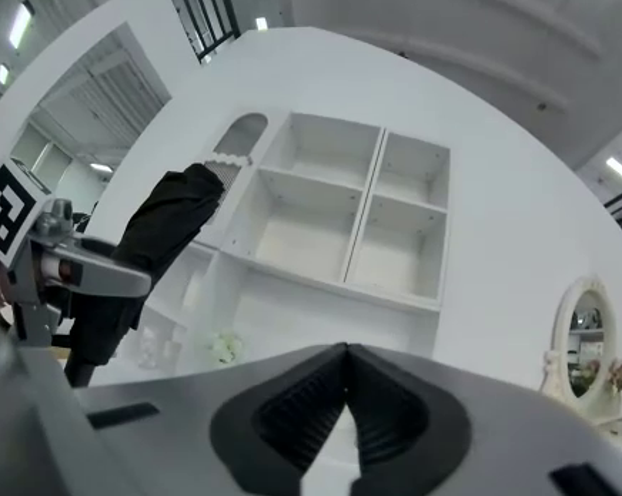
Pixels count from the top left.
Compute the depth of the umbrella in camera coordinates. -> 197 mm
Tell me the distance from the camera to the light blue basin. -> This image doesn't seem to have a light blue basin in it.
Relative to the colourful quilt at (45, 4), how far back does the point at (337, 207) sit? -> I'd need a view that shows the colourful quilt, and this one doesn't.
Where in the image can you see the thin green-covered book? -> I don't see any thin green-covered book in this image.
